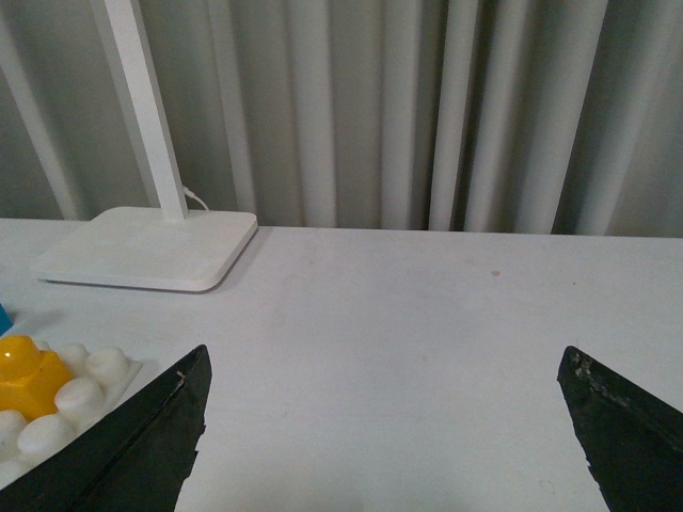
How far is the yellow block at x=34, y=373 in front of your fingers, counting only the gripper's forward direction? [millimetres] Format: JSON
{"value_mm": 113}
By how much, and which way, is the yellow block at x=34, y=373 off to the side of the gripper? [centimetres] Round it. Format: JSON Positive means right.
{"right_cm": -20}
